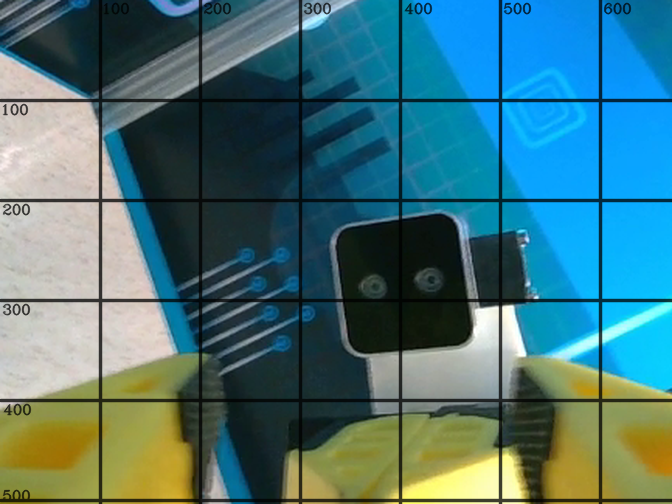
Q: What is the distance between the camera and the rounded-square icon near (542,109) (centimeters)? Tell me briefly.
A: Roughly 68.7 cm.
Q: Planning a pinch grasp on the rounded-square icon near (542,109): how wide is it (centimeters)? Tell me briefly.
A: I'd say 8.0 cm.
